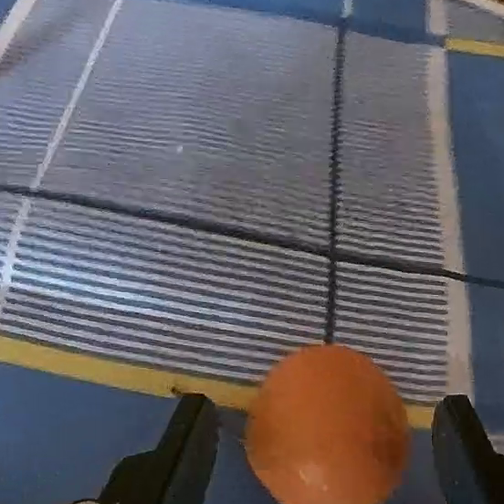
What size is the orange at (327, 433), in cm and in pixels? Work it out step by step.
Actual size ≈ 3.9 cm
Edge pixels: (270, 370), (387, 499)
Size in pixels = sqrt((387 - 270)^2 + (499 - 370)^2) = 174 px
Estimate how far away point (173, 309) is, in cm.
15.0
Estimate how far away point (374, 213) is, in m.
0.18
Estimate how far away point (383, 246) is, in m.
0.18
